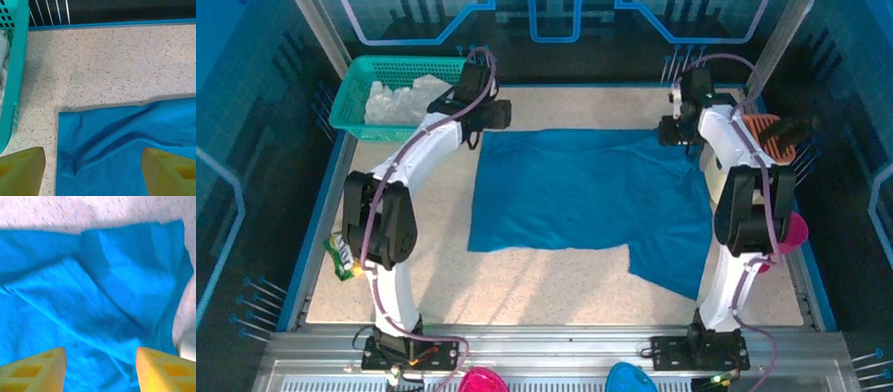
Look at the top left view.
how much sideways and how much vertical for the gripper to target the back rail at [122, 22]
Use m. 0.065 meters right, 0.062 meters up
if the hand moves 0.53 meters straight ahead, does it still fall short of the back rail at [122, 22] no
